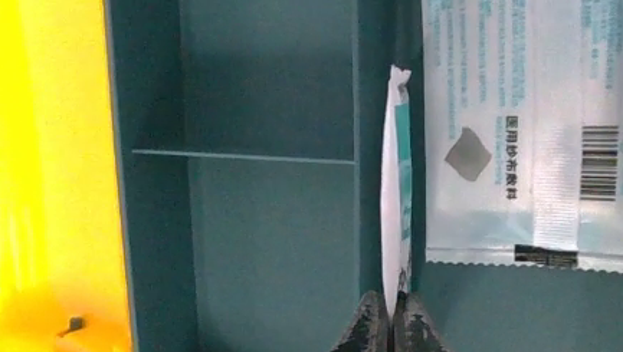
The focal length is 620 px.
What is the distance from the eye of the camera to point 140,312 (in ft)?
0.658

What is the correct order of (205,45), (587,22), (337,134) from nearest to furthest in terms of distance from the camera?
(587,22) < (337,134) < (205,45)

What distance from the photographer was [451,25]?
16.1 cm

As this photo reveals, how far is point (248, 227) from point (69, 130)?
16.8 cm

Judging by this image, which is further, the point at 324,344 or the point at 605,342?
the point at 324,344

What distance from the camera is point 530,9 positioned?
0.151 metres

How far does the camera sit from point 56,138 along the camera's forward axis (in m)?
0.339

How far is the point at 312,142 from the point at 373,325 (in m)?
0.079

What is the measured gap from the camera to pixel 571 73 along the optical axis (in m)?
0.147

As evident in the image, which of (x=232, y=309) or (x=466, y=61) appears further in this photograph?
(x=232, y=309)

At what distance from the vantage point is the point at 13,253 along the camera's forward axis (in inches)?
13.22

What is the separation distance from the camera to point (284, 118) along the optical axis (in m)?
0.189

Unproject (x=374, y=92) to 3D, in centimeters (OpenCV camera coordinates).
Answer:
(1.7, -2.1, 16.1)

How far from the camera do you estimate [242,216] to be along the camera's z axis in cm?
20.4

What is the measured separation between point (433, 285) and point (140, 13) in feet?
0.387

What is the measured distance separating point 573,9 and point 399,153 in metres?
0.055

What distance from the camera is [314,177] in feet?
0.625

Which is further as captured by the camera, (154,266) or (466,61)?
(154,266)

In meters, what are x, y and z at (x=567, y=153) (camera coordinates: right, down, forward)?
(0.064, -0.006, 0.148)

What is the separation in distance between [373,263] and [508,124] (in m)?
0.054

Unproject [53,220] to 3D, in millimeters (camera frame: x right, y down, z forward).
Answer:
(-133, 24, 344)

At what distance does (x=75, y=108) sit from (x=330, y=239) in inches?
7.59

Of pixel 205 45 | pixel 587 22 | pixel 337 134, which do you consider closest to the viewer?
pixel 587 22
